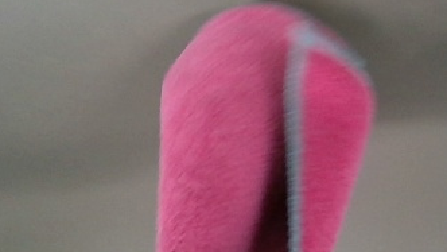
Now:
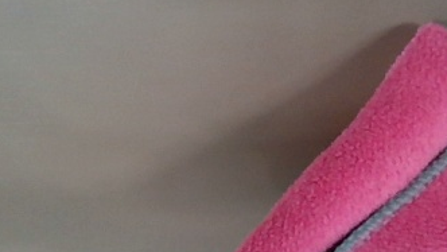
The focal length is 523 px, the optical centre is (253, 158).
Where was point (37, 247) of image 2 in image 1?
[128, 109]
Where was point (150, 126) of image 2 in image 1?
[188, 12]
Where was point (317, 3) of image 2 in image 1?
out of view
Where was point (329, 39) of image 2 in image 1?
out of view
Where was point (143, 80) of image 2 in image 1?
out of view
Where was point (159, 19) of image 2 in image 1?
out of view
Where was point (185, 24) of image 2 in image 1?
out of view
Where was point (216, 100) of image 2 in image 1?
out of view
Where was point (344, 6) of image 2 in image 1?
out of view
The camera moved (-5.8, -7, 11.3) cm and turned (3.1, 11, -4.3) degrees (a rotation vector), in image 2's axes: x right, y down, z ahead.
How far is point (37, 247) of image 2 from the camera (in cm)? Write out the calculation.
In image 1: (128, 109)
Lens distortion: small
Without the rotation = (128, 109) rotated by (-3.1, -11, 4.3) degrees = (20, 121)
Parallax in y = 121 - 247 = -126 px
Pixels from centre = 121 - 158 = -37 px
Depth = (focal length * move down - pixels from centre * move ahead) / parallax = (523 * (-7) - (-37) * 11.3) / (-126) = (-3661 - (-418.1)) / (-126) = -3242.9 / (-126) = 25.7 cm
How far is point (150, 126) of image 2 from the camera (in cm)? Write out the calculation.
In image 1: (188, 12)
Lens distortion: small
Without the rotation = (188, 12) rotated by (-3.1, -11, 4.3) degrees = (95, 28)
Parallax in y = 28 - 126 = -98 px
Pixels from centre = 28 - 158 = -130 px
Depth = (focal length * move down - pixels from centre * move ahead) / parallax = (523 * (-7) - (-130) * 11.3) / (-98) = (-3661 - (-1469)) / (-98) = -2192 / (-98) = 22.4 cm
